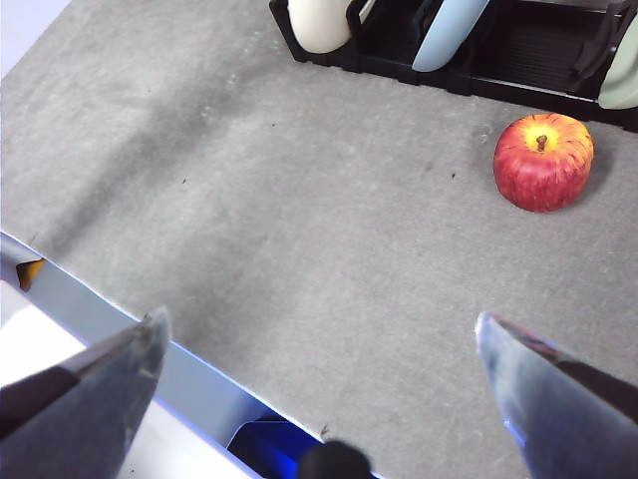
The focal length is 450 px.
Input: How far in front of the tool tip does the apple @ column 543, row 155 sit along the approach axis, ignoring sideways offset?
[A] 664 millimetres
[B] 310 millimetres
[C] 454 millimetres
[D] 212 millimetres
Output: D
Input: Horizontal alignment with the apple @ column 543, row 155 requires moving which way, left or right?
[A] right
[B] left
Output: A
